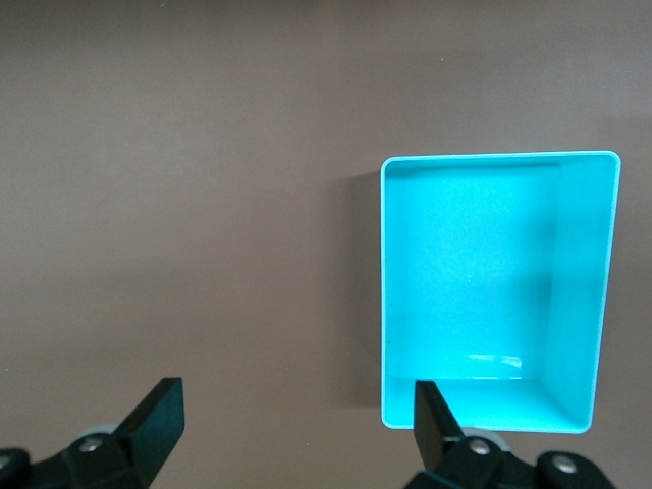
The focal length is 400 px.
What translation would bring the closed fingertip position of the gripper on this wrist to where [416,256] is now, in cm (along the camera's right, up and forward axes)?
(12.8, 4.6, 36.6)

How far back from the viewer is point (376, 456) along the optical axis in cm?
58.7

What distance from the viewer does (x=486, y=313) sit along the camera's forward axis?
0.533m

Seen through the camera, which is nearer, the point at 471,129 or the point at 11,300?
the point at 471,129

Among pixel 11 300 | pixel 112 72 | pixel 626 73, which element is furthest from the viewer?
pixel 11 300

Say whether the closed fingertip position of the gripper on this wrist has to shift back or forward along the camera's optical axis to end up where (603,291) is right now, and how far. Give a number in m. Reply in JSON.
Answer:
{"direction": "forward", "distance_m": 0.250}

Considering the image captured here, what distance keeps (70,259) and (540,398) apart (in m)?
0.680

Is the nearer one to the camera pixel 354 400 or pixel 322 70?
pixel 322 70

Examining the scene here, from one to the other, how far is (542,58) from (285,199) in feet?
1.189

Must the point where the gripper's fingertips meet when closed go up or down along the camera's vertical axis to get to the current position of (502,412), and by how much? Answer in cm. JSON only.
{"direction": "down", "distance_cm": 14.3}

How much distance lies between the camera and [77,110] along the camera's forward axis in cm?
53.7

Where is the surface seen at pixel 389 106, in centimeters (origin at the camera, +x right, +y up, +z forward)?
(7.8, 17.8, 50.0)

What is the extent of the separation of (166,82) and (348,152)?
0.260 metres

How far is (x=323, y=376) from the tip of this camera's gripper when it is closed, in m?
0.429

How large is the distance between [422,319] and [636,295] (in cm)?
27.9

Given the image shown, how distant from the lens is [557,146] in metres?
0.490

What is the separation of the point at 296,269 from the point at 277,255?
0.033 metres

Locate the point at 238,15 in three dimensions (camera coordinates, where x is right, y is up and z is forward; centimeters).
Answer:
(-11.4, 29.3, 49.7)

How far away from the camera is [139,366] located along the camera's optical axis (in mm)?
598

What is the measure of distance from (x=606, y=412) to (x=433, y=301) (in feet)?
0.947

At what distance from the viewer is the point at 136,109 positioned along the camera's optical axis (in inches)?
20.84

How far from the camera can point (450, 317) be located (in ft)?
1.769

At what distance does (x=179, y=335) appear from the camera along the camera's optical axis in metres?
0.582

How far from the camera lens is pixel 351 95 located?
1.646 feet

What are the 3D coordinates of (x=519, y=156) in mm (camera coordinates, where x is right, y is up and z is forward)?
(207, 98, 426)

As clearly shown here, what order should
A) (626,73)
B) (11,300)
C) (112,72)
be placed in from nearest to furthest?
(626,73), (112,72), (11,300)

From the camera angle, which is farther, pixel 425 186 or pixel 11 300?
pixel 11 300
